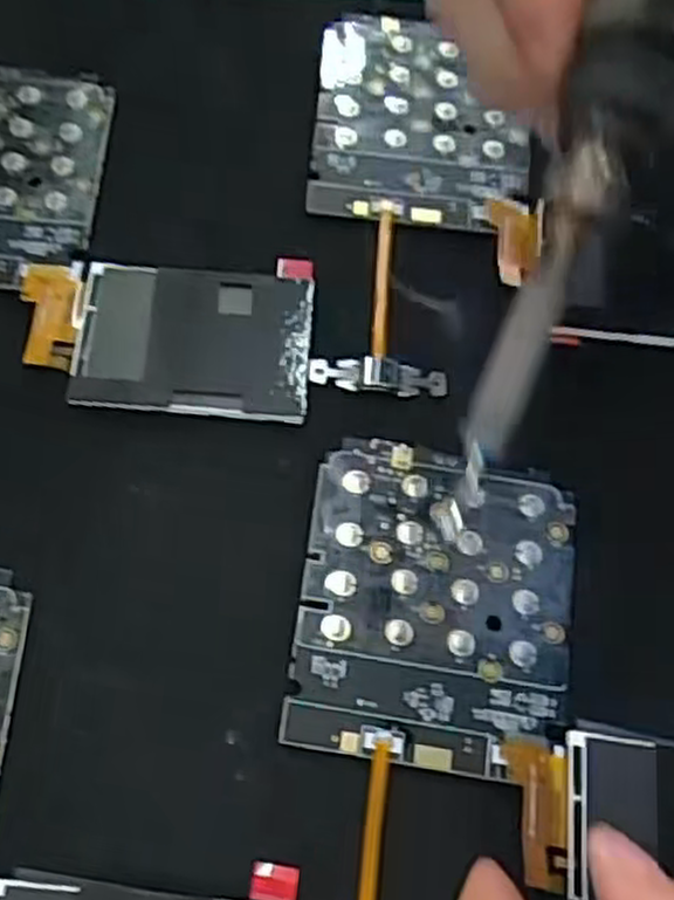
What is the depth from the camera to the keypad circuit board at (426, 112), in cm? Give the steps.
Opposite edges: (312, 134), (529, 135)
Physical span across the view ≈ 6.4 cm
Span in the image = √((529 - 312)² + (135 - 134)²) = 217 px
Focal length ≈ 890 px
Distance = focal length × physical span / span in the image = 890 × 6.4 / 217 = 26.2 cm
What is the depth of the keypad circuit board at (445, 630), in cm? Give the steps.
Opposite edges: (450, 455), (402, 765)
Physical span across the view ≈ 7.3 cm
Span in the image = √((450 - 402)² + (765 - 455)²) = 314 px
Distance = focal length × physical span / span in the image = 890 × 7.3 / 314 = 20.7 cm
